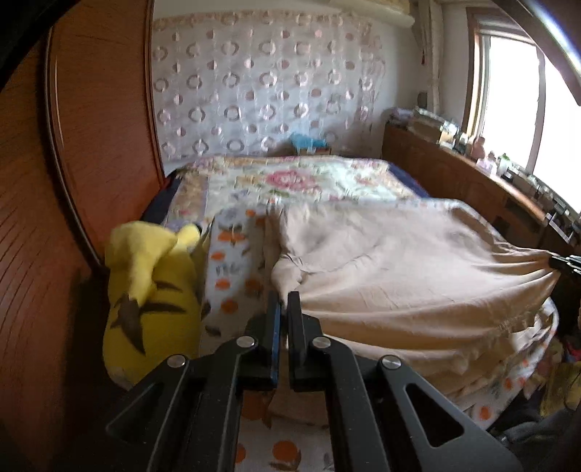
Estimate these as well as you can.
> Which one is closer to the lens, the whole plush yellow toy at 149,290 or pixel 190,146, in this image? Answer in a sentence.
Out of the whole plush yellow toy at 149,290 and pixel 190,146, closest to the camera is the whole plush yellow toy at 149,290.
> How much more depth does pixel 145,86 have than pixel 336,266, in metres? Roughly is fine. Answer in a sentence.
The range offset of pixel 145,86 beyond pixel 336,266 is 0.44 m.
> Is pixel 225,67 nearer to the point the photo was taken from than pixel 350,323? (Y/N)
N.
